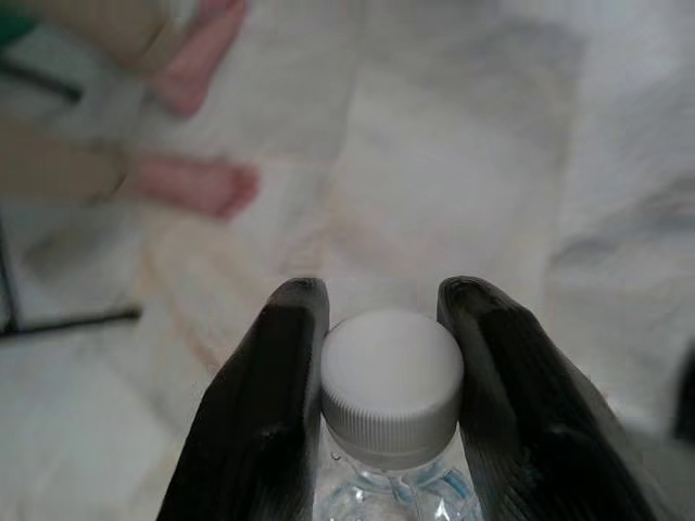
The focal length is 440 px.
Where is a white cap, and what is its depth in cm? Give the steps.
Pixel: (392, 364)
Edge pixels: (392, 309), (392, 469)
Apparent size = 469 - 309 = 160 px
Real size: about 3.0 cm
Distance = focal length * real size / apparent size = 440 * 3.0 / 160 = 8.2 cm
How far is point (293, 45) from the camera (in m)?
0.765
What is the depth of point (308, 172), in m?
0.702
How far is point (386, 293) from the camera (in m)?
0.644
